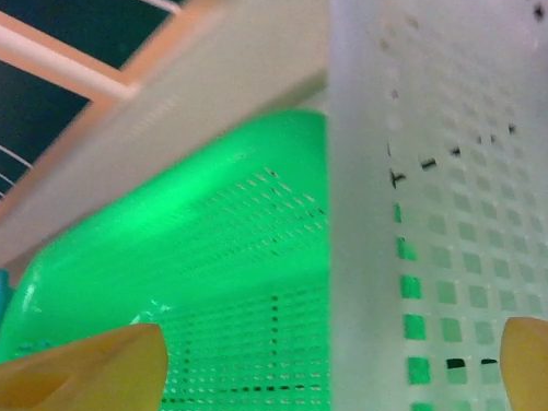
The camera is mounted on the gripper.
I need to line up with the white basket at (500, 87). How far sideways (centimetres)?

7.2 cm right.

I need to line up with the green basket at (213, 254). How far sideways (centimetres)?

7.1 cm left.

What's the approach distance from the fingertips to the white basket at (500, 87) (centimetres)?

11.0 cm.

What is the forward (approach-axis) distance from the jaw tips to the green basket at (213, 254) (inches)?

6.2 in.

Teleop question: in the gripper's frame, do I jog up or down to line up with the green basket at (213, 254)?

Down.

